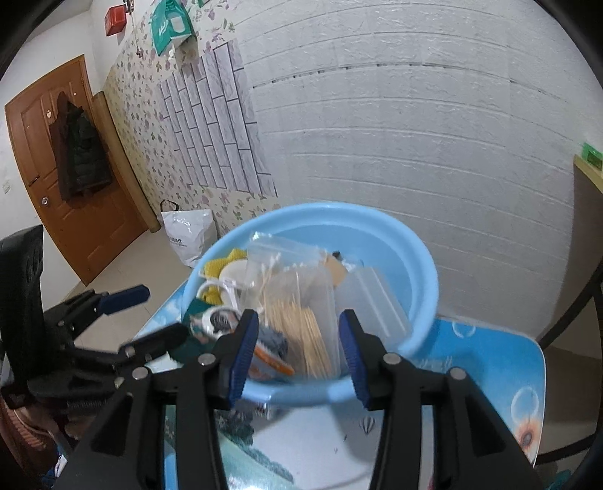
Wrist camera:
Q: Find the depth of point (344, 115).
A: 48.4 cm.
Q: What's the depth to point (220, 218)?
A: 114.6 cm.
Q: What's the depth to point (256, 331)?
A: 11.2 cm.
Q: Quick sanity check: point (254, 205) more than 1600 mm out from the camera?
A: Nope.
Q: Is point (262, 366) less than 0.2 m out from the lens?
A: Yep.
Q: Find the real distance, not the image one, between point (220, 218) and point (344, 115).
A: 85.5 cm.
